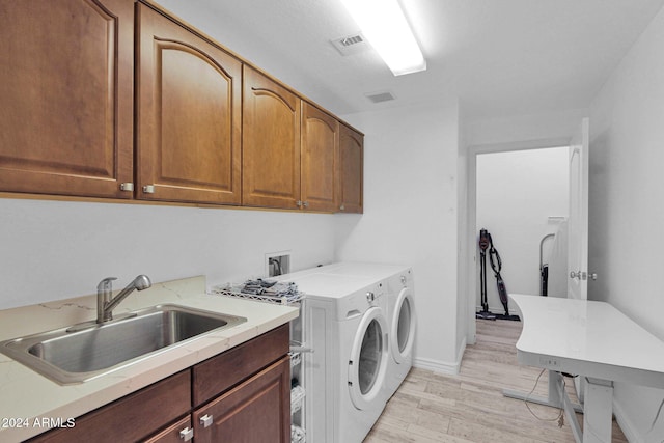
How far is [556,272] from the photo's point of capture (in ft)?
14.1

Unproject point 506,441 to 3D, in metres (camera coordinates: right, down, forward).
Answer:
(1.02, 1.29, 1.87)

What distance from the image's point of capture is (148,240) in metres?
1.48

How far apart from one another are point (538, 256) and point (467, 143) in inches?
86.3

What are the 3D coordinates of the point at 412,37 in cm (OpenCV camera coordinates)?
(45, -103, 179)

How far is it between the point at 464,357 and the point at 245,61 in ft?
10.1

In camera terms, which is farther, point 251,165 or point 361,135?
point 361,135

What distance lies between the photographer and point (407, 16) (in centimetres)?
167

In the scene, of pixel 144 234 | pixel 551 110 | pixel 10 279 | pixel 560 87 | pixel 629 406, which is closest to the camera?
pixel 10 279

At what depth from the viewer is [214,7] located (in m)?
1.69

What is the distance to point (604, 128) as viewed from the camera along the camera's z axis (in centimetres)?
243

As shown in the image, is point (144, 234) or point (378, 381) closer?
point (144, 234)

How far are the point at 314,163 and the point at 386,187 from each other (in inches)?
41.8

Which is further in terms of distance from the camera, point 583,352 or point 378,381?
point 378,381

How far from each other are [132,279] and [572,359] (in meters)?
1.81

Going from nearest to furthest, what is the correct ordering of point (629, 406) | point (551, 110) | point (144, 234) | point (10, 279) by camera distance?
point (10, 279)
point (144, 234)
point (629, 406)
point (551, 110)

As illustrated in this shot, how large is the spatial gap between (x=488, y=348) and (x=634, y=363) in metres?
2.37

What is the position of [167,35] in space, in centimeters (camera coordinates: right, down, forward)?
(-62, -70, 120)

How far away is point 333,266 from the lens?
2.83 meters

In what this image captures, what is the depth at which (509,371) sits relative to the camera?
2.77 meters

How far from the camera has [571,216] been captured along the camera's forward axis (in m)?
2.61

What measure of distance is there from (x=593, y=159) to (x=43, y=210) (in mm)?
3577

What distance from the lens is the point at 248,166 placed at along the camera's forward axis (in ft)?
5.14
